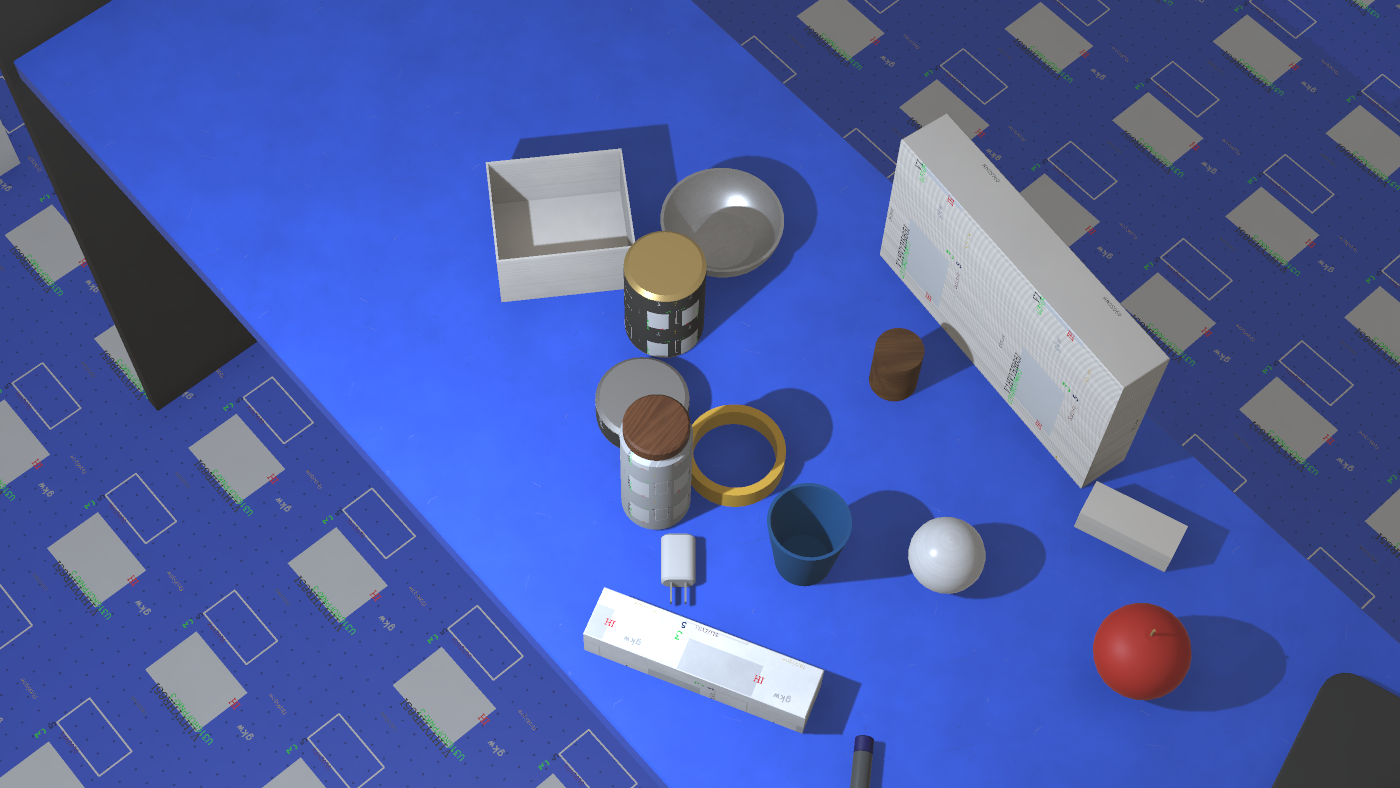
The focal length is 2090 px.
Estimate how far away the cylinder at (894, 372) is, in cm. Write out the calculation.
Real size ≈ 7.0 cm
Endpoints: (889, 400), (903, 328)
Size in pixels = √((903 − 889)² + (400 − 328)²) = 73 px
Depth = focal length × real size / size in pixels = 2090 × 7.0 / 73 = 200.4 cm
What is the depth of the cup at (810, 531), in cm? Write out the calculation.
Real size ≈ 8.5 cm
Endpoints: (801, 483), (821, 580)
Size in pixels = √((821 − 801)² + (580 − 483)²) = 99 px
Depth = focal length × real size / size in pixels = 2090 × 8.5 / 99 = 179.4 cm
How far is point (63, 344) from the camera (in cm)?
277.7
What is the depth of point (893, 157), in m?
2.948
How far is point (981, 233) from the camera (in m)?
1.793
